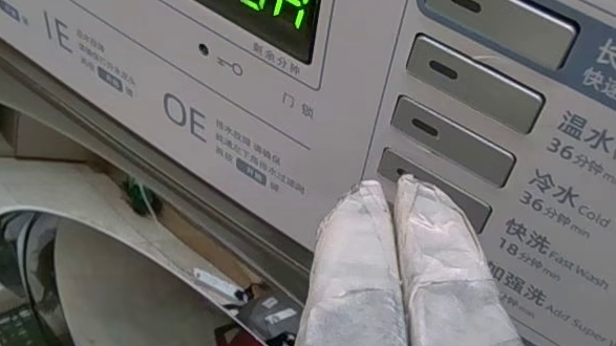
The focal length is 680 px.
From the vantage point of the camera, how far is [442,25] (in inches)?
5.09

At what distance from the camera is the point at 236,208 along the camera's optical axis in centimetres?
20.7

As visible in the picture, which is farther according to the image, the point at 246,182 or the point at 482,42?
the point at 246,182

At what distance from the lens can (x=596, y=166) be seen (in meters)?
0.125

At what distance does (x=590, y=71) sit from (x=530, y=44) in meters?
0.011

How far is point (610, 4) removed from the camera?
4.26 inches

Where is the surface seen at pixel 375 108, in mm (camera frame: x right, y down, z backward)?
(15, -14, -151)

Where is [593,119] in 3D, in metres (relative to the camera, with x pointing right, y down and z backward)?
(0.051, -0.010, -0.120)

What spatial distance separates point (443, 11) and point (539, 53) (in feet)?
0.065

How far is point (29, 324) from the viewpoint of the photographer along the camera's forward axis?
1.835 ft

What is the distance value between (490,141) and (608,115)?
0.025 m

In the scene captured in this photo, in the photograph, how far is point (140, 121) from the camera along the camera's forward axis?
212mm

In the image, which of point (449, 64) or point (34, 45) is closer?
point (449, 64)

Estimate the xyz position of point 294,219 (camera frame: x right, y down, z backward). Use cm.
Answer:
(-0.4, 1.3, -19.2)

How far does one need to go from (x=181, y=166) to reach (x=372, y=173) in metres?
0.074

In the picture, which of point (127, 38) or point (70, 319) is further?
point (70, 319)

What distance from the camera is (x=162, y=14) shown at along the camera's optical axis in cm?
18.0

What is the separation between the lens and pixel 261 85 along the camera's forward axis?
17.0 centimetres

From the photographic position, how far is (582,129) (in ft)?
0.402

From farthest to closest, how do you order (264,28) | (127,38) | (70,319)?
(70,319) → (127,38) → (264,28)

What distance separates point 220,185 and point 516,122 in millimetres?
101

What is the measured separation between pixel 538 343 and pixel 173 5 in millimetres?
123

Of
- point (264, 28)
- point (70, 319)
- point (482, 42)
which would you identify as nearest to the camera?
point (482, 42)
